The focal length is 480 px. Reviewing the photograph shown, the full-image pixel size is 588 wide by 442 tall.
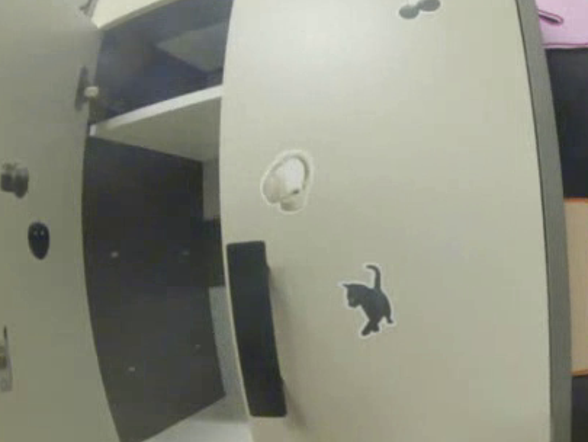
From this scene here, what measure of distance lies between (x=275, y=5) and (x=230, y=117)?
0.125m

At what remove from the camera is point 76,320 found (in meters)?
0.494

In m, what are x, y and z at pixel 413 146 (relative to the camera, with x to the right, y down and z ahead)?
(0.086, -0.064, 0.336)

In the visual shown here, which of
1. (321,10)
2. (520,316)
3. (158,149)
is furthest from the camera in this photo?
(158,149)

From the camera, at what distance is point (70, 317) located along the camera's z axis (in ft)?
1.590

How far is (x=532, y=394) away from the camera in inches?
11.47

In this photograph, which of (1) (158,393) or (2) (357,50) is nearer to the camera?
(2) (357,50)

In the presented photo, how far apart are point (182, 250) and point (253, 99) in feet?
1.301

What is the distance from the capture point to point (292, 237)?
359 millimetres

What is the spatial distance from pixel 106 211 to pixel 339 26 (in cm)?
37.5

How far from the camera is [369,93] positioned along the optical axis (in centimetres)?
35.0

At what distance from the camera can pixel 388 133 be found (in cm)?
34.2

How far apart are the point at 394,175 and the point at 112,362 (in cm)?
43.5

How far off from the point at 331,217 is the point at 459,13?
0.713ft

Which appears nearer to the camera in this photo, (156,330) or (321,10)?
(321,10)

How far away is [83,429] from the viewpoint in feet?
1.506

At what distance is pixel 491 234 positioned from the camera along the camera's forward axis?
313mm

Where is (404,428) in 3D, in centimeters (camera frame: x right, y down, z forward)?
(7.8, 18.2, 32.1)

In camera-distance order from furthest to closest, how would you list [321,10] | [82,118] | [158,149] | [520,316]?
[158,149] → [82,118] → [321,10] → [520,316]

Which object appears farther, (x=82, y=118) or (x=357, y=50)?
(x=82, y=118)

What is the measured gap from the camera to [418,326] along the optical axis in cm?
32.3

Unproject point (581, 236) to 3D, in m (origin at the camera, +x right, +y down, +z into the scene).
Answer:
(0.449, 0.017, 0.633)

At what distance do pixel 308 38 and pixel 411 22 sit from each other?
86mm
